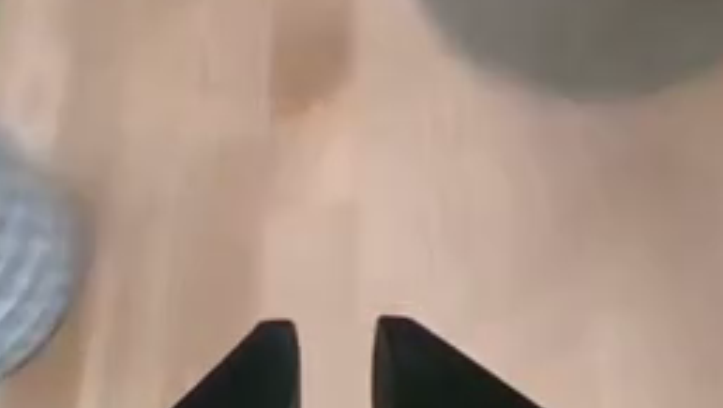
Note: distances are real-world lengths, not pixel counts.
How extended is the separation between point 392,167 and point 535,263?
0.086 metres

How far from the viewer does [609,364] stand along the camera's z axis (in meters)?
0.355

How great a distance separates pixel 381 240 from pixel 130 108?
0.190m

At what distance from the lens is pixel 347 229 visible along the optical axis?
1.397 ft

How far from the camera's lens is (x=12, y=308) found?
424mm

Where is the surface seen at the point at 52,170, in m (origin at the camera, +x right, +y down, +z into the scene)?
(-0.182, -0.020, 0.516)

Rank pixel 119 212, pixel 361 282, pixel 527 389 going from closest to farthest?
pixel 527 389, pixel 361 282, pixel 119 212

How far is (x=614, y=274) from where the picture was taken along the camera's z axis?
0.372 m

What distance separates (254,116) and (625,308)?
0.704ft

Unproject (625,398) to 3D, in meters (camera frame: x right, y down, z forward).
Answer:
(0.094, 0.071, 0.346)

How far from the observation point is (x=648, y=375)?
0.348 m

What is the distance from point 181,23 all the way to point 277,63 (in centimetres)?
8.3

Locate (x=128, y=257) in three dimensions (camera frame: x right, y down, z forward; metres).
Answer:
(-0.123, 0.028, 0.463)

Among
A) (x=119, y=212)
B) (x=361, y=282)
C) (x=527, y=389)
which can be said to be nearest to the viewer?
(x=527, y=389)

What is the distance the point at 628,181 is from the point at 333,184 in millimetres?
133

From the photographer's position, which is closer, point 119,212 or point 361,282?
point 361,282

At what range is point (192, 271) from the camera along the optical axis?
44.3 cm

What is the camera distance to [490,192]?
1.345 ft

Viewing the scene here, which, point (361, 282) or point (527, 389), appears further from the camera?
point (361, 282)

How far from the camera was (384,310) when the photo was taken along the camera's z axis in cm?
39.8

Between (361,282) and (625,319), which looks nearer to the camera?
(625,319)

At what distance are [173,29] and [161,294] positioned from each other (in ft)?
0.592

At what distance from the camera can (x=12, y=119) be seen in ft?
1.815
